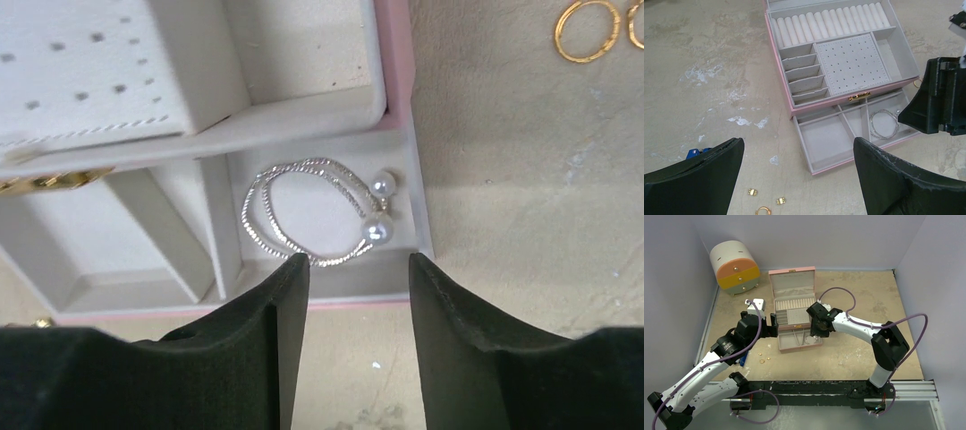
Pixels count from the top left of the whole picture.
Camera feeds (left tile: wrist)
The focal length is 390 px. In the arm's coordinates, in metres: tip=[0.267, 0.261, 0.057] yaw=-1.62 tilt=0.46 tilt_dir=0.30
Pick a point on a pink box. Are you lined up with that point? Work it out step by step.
Pink box: at (397, 54)
Where the gripper would land: (374, 211)
Offset right in the picture ≈ 0.015 m
Offset up in the picture ≈ 0.076 m
Picture right, in the arm's axes = (cos(yaw), sin(yaw)) = (cos(-1.62), sin(-1.62)) = (-0.049, -0.999)
Picture up, in the arm's axes = (-sin(yaw), cos(yaw)) = (0.999, -0.049)
Move = offset right × picture right + offset up × picture up = 0.015 × (-0.049, -0.999) + 0.076 × (0.999, -0.049) = (0.075, -0.019) m
Goal = tip + move = (0.267, 0.261) + (0.075, -0.019) = (0.342, 0.242) m
Distance to move = √(0.075² + (-0.019)²) = 0.077 m
Lined up (within 0.02 m)? 0.077 ≥ 0.02, so no
